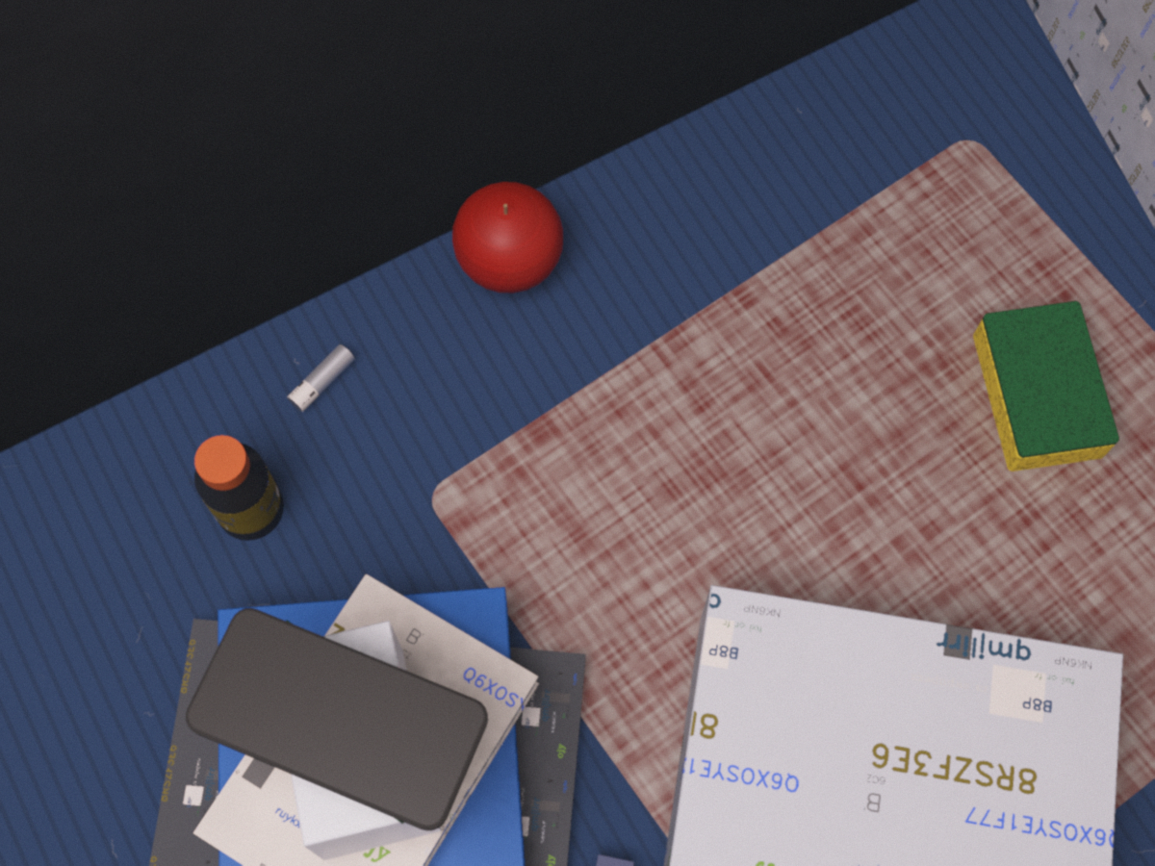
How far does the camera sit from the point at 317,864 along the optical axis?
35.23 inches

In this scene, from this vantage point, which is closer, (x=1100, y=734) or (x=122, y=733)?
(x=1100, y=734)

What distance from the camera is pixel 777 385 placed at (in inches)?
41.98

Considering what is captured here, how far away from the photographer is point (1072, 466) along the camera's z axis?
1047 millimetres

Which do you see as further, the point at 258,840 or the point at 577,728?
the point at 577,728

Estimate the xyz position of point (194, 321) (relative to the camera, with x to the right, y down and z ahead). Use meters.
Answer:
(-0.334, -0.097, 1.396)

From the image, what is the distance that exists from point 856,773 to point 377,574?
325 millimetres

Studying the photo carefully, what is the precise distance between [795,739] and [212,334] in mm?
742

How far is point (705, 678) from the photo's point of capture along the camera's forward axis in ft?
3.00

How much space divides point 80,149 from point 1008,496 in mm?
672

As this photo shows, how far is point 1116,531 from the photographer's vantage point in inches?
40.60

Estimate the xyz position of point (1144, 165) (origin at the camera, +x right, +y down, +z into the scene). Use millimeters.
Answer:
(388, -182, 1093)

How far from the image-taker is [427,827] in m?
0.78

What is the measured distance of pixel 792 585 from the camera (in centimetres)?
101.8

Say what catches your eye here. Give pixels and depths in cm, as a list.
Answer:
- bottle (238, 488): 95.7 cm
- phone (338, 718): 79.7 cm

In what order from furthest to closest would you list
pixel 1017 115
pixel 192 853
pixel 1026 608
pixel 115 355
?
pixel 115 355 > pixel 1017 115 > pixel 1026 608 > pixel 192 853

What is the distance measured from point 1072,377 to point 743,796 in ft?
1.18

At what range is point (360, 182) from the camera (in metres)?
1.34
